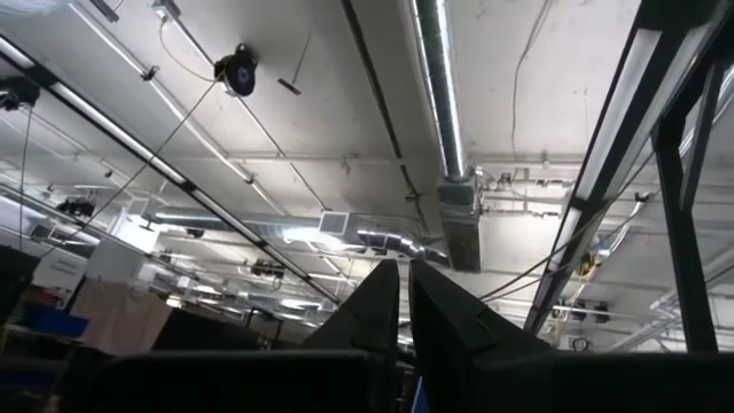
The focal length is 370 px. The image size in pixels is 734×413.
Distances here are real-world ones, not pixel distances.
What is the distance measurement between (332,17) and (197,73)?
1153mm

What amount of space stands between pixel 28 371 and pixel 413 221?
13.997 feet

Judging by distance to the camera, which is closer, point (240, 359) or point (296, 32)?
point (240, 359)

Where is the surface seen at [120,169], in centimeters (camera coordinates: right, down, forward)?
(-278.0, -45.5, 410.4)

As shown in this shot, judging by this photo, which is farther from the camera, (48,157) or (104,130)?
(48,157)

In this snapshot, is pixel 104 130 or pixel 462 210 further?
pixel 462 210

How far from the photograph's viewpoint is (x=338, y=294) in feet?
17.122

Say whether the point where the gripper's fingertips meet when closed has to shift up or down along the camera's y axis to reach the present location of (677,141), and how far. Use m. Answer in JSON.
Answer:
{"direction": "up", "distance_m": 0.149}

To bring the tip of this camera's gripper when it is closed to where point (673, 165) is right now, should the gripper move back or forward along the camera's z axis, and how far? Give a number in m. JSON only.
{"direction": "forward", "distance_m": 0.567}

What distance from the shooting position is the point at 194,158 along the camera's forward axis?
3541mm

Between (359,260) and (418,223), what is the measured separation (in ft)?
3.834

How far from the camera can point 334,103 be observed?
260.4 cm

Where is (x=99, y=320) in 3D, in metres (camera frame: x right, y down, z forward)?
(-3.536, 1.443, 4.791)

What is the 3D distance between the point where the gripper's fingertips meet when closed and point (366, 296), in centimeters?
3.2

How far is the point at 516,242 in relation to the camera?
3471 millimetres

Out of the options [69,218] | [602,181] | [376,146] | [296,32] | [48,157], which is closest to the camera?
[602,181]

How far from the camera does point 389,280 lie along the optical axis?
9.0 centimetres

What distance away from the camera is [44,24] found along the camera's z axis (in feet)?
8.148

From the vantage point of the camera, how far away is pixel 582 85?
78.77 inches

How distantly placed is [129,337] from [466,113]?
521.7cm

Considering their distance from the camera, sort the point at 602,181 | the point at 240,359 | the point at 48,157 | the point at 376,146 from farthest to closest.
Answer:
1. the point at 48,157
2. the point at 376,146
3. the point at 602,181
4. the point at 240,359

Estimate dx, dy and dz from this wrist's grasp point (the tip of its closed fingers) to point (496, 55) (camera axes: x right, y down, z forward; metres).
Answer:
(0.658, -0.839, 1.852)

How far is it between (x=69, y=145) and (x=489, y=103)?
4173mm

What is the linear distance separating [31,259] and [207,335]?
254.6 centimetres

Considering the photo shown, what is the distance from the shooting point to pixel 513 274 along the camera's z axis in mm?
4017

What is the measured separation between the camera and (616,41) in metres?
1.768

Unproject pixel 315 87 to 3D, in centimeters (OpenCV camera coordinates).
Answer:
(-36.8, -82.8, 251.2)
